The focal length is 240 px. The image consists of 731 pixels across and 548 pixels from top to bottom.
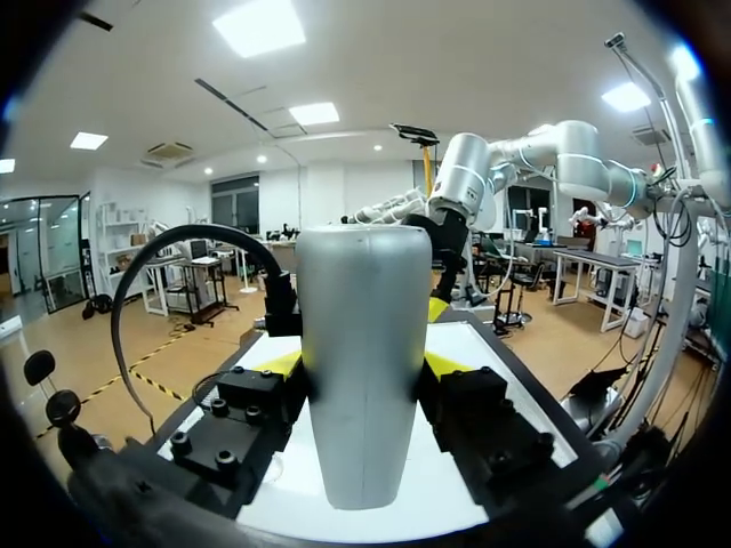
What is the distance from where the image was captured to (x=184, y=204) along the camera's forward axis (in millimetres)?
4679

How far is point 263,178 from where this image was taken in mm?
5183

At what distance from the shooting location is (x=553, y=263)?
3.692 meters

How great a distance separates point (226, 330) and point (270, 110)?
2.766 meters

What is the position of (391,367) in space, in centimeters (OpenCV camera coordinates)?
(1.0, 3.7, 8.5)

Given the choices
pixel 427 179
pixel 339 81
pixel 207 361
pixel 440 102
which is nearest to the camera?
pixel 427 179

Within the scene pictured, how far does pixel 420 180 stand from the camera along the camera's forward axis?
501.1 cm

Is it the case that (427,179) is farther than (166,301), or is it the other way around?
(166,301)

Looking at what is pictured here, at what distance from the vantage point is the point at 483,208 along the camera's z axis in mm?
466

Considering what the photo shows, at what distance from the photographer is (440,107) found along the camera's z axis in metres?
2.615

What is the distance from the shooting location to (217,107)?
2.069m

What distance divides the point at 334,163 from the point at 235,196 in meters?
2.645

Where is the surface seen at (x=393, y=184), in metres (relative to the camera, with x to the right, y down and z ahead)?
(0.616, -1.812, 5.044)

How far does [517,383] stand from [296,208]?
17.890ft

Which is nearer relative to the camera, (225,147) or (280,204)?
(225,147)

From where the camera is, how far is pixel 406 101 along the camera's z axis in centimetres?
251.4

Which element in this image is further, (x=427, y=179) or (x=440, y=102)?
(x=440, y=102)

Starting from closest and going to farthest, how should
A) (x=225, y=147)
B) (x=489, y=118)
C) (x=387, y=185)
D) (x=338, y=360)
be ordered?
(x=338, y=360)
(x=489, y=118)
(x=225, y=147)
(x=387, y=185)

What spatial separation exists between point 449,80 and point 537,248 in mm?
2922

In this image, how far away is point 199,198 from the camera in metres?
5.225

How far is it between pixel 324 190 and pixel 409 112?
2.755 metres

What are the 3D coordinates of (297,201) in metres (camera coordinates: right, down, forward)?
(-1.541, -1.497, 5.215)

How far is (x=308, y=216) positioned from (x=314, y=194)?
50.5 cm
